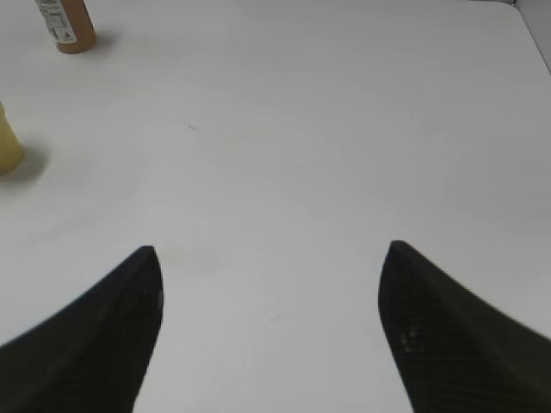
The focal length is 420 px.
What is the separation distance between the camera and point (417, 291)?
0.323ft

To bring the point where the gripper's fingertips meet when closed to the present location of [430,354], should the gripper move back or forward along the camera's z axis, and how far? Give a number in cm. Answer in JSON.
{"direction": "back", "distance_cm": 2.7}

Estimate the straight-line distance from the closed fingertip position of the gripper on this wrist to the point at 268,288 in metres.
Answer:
0.225

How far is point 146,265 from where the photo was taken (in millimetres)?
103

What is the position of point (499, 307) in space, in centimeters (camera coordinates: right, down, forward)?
(17.1, 9.0, 32.8)

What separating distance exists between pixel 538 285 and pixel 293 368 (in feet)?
0.675

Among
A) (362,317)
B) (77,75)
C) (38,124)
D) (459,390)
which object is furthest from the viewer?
(77,75)

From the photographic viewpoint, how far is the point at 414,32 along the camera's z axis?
21.77 inches

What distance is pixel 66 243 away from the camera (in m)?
0.368

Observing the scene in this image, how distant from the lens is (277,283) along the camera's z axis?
13.47 inches

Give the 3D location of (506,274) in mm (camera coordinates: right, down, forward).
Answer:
(185, 67, 344)

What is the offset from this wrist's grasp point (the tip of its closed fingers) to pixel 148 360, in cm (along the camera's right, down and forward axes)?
(-3.2, 1.8, -1.2)

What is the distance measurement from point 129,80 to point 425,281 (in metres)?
0.482

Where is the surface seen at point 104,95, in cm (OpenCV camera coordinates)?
(-19.8, -10.9, 48.7)

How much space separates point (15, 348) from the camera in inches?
2.74

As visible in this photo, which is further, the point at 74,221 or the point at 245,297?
the point at 74,221

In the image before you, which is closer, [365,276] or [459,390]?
[459,390]

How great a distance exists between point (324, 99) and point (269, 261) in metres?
0.212

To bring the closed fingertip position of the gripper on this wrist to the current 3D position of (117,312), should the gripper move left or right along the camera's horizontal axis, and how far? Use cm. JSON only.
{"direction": "left", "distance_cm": 3.1}

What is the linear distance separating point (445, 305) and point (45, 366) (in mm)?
74

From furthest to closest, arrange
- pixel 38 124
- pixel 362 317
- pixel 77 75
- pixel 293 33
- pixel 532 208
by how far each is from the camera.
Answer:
pixel 293 33, pixel 77 75, pixel 38 124, pixel 532 208, pixel 362 317

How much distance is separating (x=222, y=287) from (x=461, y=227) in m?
0.212

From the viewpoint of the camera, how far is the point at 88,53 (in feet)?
1.759

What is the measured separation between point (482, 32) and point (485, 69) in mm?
78

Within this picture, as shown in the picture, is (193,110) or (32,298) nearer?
(32,298)

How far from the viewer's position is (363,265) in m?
0.351

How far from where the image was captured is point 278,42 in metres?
0.544
